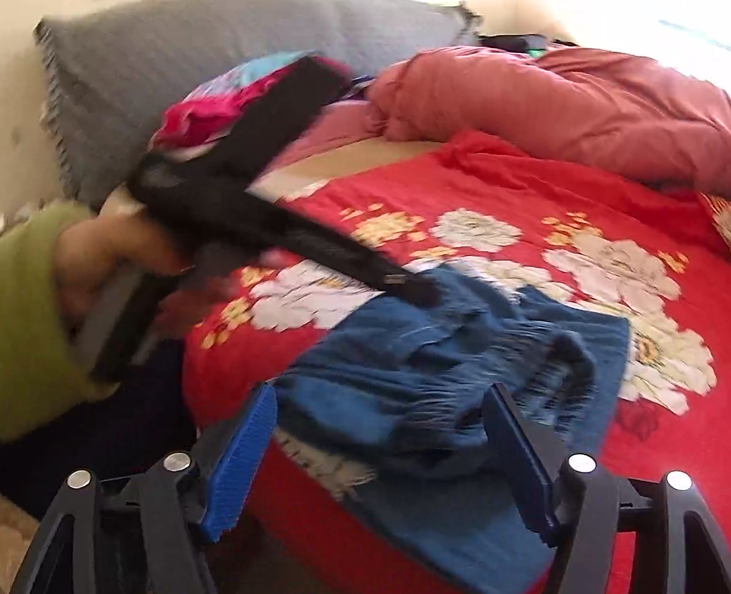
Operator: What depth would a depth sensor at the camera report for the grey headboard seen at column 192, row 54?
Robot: About 0.852 m.
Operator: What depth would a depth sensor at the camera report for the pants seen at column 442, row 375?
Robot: About 0.186 m.
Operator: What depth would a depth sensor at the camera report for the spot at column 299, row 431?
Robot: About 0.197 m.
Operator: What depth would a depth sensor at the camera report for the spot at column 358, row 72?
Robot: About 1.280 m.
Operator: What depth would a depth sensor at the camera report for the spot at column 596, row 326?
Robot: About 0.242 m.
